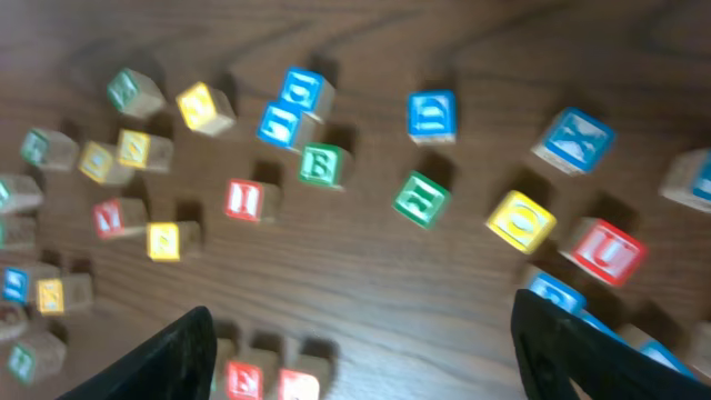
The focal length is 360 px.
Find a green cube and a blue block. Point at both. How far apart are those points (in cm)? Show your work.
Green cube: at (420, 201), depth ≈ 25.0 cm
Blue block: at (430, 105), depth ≈ 25.0 cm
Gap across the image ≈ 6.7 cm
Depth gap = 25.0 − 25.0 = 0.0 cm
Distance = √(gap across the image² + depth gap²) = √(6.7² + 0.0²) = 6.7 cm
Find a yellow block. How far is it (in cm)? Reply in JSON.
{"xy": [196, 103], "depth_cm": 30.2}
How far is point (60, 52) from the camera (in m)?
0.387
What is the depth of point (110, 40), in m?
0.369
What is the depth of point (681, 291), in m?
0.233
